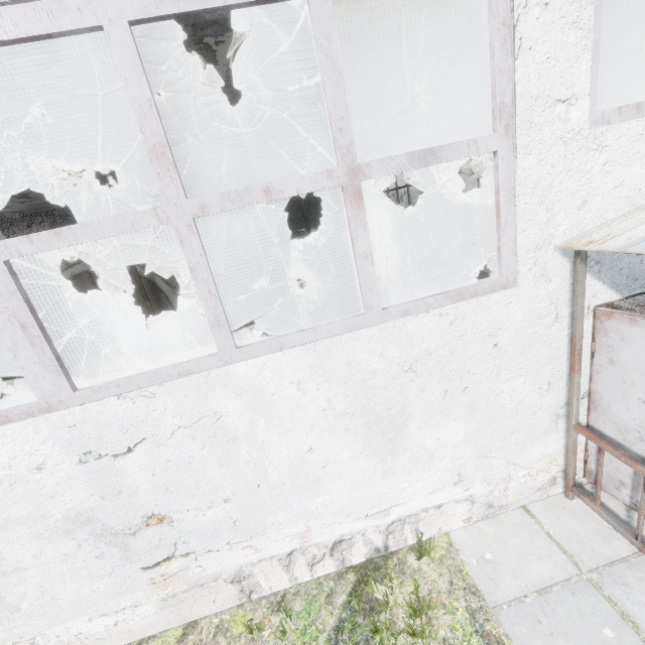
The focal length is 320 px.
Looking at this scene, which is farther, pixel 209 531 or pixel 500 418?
pixel 500 418

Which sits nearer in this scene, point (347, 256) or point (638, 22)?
point (638, 22)

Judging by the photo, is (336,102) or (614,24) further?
(614,24)

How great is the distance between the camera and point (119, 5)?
76.6 inches

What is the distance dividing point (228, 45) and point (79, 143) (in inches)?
242

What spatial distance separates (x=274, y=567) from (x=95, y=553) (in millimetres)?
1714

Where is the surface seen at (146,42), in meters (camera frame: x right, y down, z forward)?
(-3.01, -4.78, 5.52)

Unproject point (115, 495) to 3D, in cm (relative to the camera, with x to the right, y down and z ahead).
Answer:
(-182, 152, 284)

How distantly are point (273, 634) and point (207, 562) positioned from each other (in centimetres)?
94

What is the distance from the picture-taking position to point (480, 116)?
381 inches

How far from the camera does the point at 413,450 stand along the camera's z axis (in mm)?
3289

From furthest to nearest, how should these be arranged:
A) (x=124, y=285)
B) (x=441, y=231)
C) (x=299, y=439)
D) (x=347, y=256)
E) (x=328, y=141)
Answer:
(x=347, y=256), (x=328, y=141), (x=441, y=231), (x=124, y=285), (x=299, y=439)

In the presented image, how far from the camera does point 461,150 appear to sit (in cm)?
254

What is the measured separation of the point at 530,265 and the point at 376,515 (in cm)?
294

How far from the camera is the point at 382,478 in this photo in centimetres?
332

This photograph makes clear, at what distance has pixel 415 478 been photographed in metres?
3.40

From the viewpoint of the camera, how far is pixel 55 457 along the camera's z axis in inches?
104

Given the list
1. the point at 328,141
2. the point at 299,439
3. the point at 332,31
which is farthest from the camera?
the point at 328,141

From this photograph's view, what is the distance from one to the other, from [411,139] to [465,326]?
45.0ft

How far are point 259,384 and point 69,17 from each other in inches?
106

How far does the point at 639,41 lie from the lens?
561 centimetres

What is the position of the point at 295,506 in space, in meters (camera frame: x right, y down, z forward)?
(-0.27, 1.84, 3.23)

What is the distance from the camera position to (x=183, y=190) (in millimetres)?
2303
